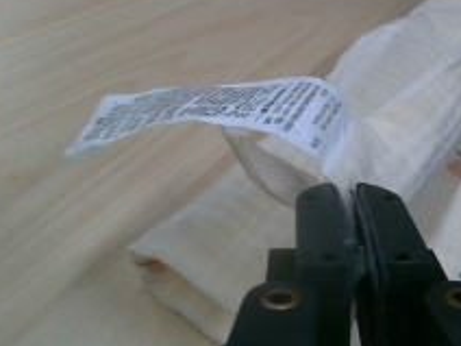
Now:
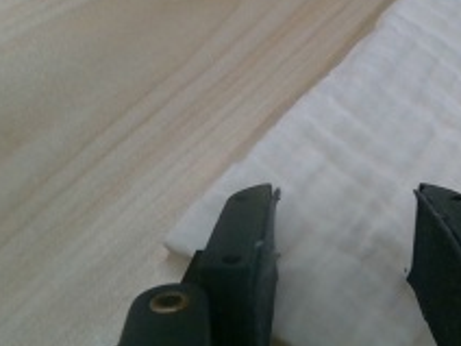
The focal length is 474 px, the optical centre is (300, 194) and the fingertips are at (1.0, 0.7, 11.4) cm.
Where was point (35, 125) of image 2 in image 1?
[45, 173]
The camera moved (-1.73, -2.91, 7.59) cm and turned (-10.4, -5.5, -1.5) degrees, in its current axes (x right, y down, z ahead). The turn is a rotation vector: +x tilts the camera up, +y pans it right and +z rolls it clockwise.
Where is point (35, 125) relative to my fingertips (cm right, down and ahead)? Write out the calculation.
Match in image 1: (45, 173)
Lens distortion: small
Without the rotation = (45, 173) rotated by (10.4, 5.5, 1.5) degrees = (97, 82)
Disparity in x = 97 − 35 = 62 px
Pixels from centre = 97 − 300 = -203 px
Depth = (focal length × move right − pixels from centre × move ahead) / disparity = (474 × (-1.73) − (-203) × 7.59) / 62 = (-820.02 − (-1540.77)) / 62 = 720.75 / 62 = 11.6 cm
Right of the camera = (x − centre x) × depth / focal length = (35 − 300) × 11.6 / 474 = -6.5 cm
Down from the camera = (y − centre y) × depth / focal length = (125 − 194) × 11.6 / 474 = -1.7 cm
Offset = (right, down, depth) − fingertips = (-6.5, -1.7, 11.6) − (1.0, 0.7, 11.4) = (-7.5, -2.4, 0.2) cm
Would closing now pinch that exact spot? no
